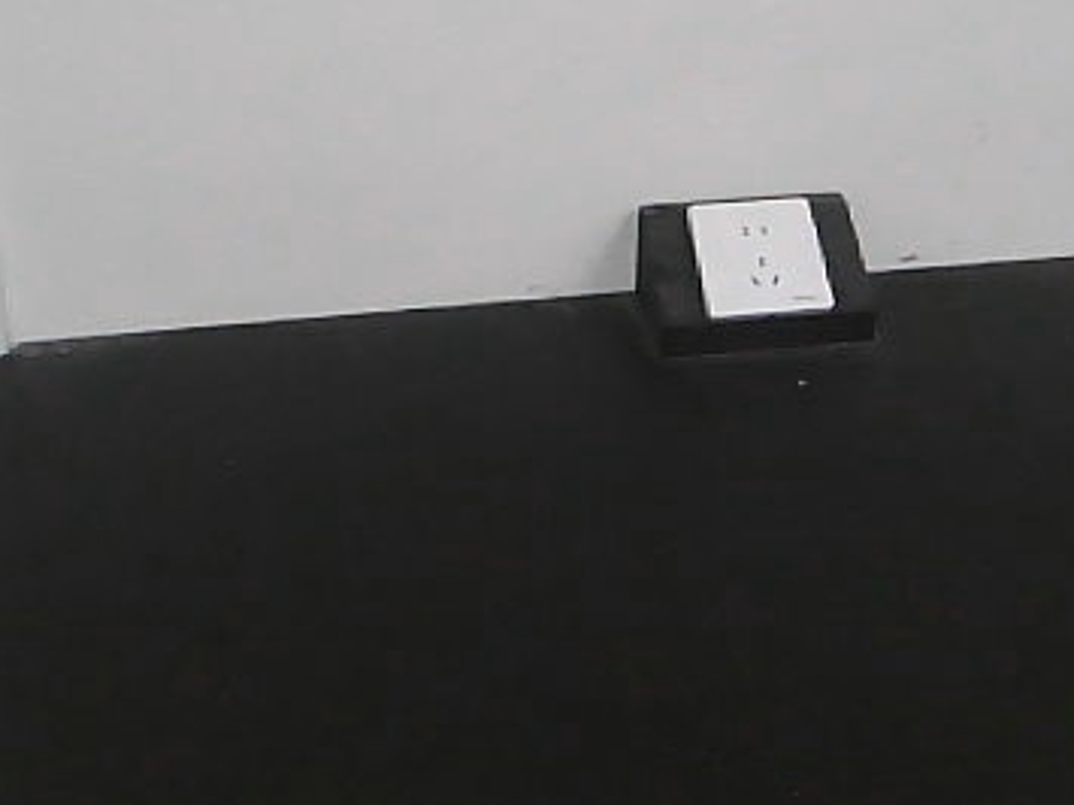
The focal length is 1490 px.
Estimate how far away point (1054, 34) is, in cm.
102.5
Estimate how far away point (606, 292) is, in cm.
105.2
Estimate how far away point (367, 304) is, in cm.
102.5
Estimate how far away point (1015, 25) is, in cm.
101.4
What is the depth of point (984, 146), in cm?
104.8
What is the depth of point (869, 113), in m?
1.023
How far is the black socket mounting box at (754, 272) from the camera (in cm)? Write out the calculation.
Endpoints: (749, 197), (760, 348)
Actual size ≈ 10.7 cm
Apparent size = sqrt((760 - 749)^2 + (348 - 197)^2) = 151 px
Depth = focal length * actual size / apparent size = 1490 * 10.7 / 151 = 105.6 cm
